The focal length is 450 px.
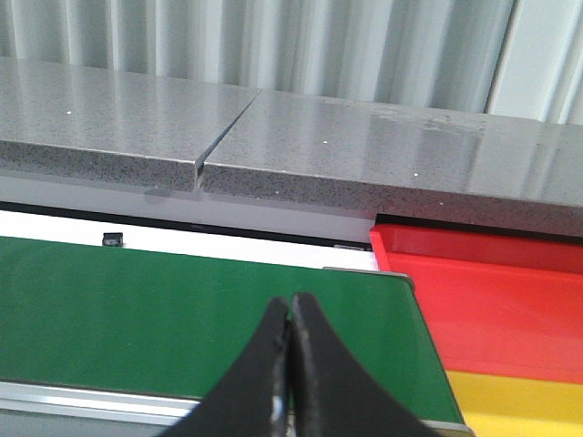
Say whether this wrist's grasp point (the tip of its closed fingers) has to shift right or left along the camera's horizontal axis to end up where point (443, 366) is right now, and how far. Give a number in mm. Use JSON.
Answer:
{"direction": "right", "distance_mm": 96}

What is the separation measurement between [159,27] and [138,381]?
878 millimetres

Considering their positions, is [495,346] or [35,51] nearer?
[495,346]

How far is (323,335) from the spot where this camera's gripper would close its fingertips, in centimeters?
2.7

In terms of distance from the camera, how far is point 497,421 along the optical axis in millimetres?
336

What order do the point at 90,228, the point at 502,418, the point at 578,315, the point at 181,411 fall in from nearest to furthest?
the point at 181,411 < the point at 502,418 < the point at 578,315 < the point at 90,228

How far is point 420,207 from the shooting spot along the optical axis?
1.741 feet

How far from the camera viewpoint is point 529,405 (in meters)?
0.341

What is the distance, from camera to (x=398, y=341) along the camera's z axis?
0.306m

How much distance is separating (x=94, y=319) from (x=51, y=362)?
42 millimetres

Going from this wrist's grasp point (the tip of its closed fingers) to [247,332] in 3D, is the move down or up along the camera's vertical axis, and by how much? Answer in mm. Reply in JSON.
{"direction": "down", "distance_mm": 51}

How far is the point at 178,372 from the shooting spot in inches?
10.26

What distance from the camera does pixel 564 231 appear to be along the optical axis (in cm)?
53.0

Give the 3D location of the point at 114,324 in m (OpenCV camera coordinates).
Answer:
(-0.113, 0.075, 0.292)

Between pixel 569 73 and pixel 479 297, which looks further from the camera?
pixel 569 73

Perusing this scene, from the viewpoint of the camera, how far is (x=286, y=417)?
0.067 meters

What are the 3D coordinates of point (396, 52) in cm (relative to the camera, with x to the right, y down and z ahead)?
(23.9, -34.4, 99.5)

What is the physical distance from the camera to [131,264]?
359 millimetres

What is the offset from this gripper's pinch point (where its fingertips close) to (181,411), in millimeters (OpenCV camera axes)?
(-61, 78, 128)

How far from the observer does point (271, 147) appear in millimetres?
618

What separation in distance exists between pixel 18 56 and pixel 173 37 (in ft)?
1.143

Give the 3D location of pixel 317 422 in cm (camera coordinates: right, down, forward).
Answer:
(0.4, 3.0, 6.3)

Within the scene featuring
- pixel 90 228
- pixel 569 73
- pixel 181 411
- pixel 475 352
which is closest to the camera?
pixel 181 411

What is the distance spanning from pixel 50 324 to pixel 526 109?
1.042 meters

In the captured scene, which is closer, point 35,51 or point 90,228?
point 90,228

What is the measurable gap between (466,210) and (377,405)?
1.643 feet

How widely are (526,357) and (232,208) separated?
35.2cm
